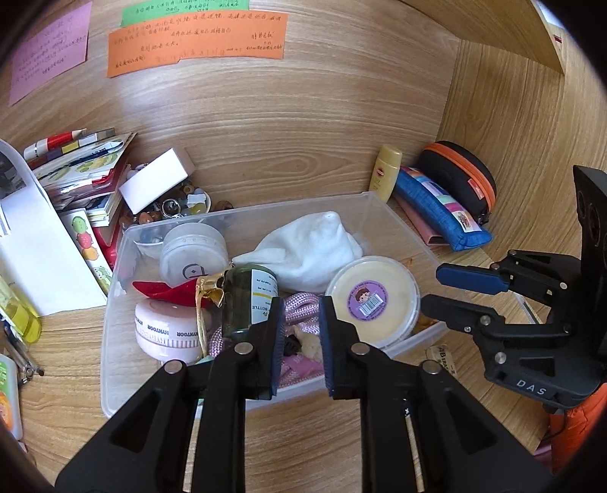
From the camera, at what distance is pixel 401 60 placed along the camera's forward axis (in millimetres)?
248

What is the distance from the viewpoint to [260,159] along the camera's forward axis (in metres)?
0.292

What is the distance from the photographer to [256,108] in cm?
24.5

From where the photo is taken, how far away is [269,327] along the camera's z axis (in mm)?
93

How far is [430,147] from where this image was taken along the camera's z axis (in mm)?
336

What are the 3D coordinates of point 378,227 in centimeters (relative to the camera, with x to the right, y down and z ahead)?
(8.0, -2.0, 24.5)

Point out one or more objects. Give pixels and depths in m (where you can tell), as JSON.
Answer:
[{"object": "dark green bottle", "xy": [247, 300], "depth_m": 0.145}, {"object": "frosted round jar", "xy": [192, 252], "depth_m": 0.175}, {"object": "purple sticker", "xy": [374, 302], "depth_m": 0.148}, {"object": "pink round case", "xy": [167, 334], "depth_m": 0.124}, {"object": "white cloth", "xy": [307, 247], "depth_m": 0.156}, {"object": "clear plastic bin", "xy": [364, 199]}]

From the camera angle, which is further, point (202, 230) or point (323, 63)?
point (323, 63)

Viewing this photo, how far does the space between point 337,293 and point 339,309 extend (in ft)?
0.040

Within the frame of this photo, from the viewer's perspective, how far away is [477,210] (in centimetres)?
27.8

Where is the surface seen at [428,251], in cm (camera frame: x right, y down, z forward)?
(10.8, 0.5, 18.3)

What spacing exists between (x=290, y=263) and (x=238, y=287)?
4.1 centimetres

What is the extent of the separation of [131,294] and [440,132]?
1.821 ft

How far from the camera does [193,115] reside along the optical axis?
0.219m

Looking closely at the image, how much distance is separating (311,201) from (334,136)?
15.0cm

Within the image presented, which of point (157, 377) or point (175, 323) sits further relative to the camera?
point (175, 323)

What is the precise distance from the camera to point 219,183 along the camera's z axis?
28.9 centimetres

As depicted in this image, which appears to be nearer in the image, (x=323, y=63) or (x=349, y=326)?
(x=349, y=326)
